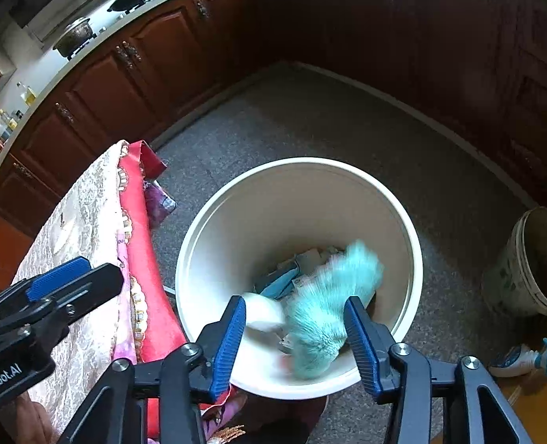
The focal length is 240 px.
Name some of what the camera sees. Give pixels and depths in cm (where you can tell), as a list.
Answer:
- dirty smaller bucket (537, 261)
- white foam block (263, 310)
- spray bottle (525, 360)
- white trash bucket (193, 245): 29.3 cm
- green towel (328, 301)

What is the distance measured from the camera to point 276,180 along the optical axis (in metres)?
0.322

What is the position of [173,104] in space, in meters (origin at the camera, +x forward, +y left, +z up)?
(1.181, 0.569, 0.667)

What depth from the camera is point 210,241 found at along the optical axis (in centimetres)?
31.8

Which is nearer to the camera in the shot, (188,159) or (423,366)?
(423,366)

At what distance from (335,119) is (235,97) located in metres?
0.688

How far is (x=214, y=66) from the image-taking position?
1.157 meters

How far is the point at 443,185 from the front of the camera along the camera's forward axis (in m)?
0.703

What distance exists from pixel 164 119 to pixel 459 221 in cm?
147.5

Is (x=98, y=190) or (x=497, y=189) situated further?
(x=497, y=189)

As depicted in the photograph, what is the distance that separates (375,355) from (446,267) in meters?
0.695

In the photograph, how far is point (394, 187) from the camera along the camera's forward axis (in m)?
0.758

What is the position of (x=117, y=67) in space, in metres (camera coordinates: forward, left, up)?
(0.839, 0.780, 0.778)

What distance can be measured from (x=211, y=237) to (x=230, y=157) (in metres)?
0.823

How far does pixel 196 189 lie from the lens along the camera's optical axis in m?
1.030

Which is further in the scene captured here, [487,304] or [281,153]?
[281,153]

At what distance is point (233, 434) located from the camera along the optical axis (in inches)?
6.99

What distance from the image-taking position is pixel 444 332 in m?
0.493
